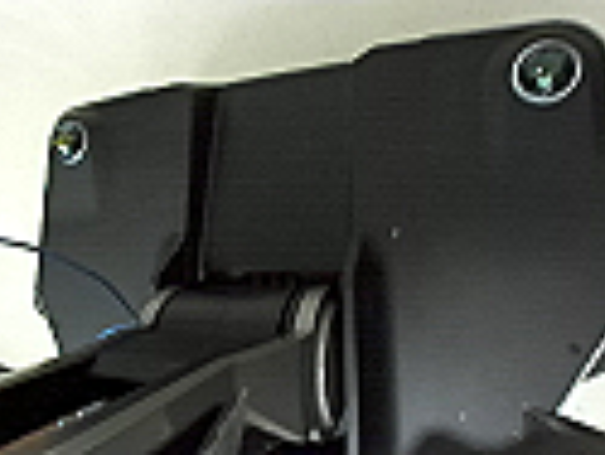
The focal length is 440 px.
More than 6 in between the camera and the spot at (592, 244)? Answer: Yes
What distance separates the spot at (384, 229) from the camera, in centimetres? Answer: Roughly 40.6 cm
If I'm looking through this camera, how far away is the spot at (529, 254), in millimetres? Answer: Roughly 371 mm
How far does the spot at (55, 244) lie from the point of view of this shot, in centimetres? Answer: Roughly 57.3 cm
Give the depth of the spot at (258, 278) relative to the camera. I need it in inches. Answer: Roughly 19.0 in
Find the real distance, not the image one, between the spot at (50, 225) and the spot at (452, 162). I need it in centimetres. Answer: Roughly 50.3 cm
